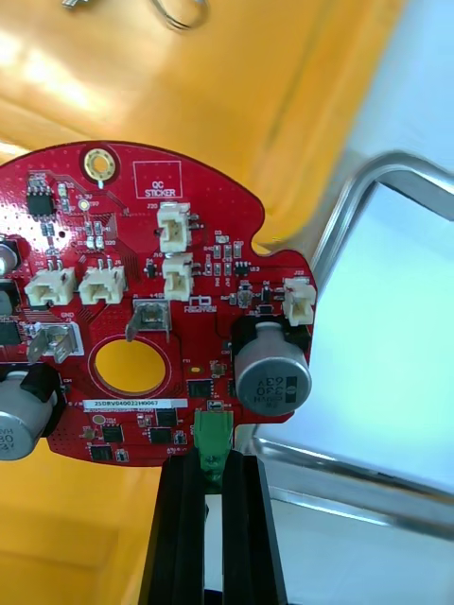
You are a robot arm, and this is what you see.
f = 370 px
1. the camera and the point at x=291, y=529 more than 77 centimeters apart?
No
2. the camera and the point at x=334, y=341 more than 62 centimeters apart?
No
3. the camera and the point at x=67, y=42 more than 8.9 centimeters apart?
Yes
4. the camera and the point at x=94, y=67 more than 10 centimeters apart?
Yes
5. the camera and the point at x=149, y=43 more than 29 centimeters apart?
No
